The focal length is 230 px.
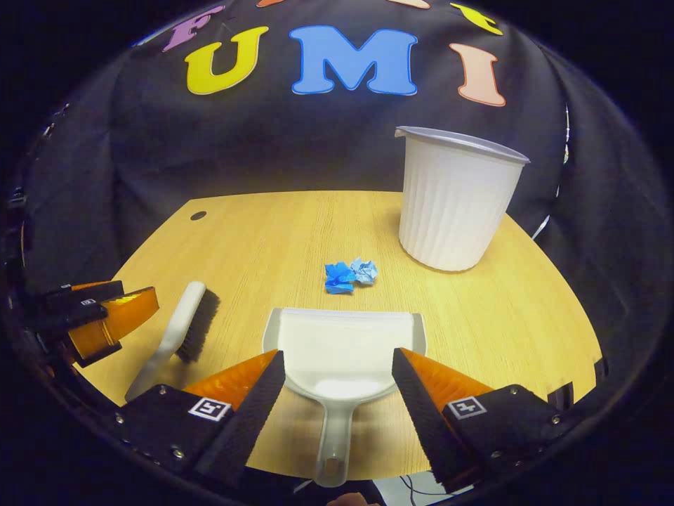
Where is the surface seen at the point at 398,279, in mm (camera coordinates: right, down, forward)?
(107, 50, 389)

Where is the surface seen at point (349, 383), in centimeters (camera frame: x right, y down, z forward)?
(1.6, 16.8, 22.5)

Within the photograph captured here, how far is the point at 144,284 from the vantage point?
356 millimetres

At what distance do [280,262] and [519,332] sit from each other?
457mm

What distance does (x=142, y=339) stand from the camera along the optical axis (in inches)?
9.99

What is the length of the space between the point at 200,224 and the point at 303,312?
1.449 feet

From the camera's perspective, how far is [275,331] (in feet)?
0.891

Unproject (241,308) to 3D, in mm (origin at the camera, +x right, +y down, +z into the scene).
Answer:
(-149, 94, 328)

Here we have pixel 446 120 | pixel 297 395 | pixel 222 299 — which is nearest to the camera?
pixel 297 395

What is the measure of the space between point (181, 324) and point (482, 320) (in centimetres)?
43.9

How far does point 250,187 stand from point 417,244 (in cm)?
53.2

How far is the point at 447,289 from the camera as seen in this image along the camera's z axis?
368mm

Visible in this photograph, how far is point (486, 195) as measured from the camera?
27.0cm

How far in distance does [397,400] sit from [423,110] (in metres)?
0.682

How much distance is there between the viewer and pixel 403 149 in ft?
1.813

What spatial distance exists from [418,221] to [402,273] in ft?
0.357

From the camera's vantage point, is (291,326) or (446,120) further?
(446,120)

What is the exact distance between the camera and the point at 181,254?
1.430 ft

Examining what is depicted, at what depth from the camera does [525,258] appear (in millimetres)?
433

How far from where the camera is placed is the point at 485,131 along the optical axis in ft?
1.517

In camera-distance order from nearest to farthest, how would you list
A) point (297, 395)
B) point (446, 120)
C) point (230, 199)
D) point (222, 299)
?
point (297, 395)
point (222, 299)
point (446, 120)
point (230, 199)

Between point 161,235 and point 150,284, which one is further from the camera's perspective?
point 161,235

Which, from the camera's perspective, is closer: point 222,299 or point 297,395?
point 297,395
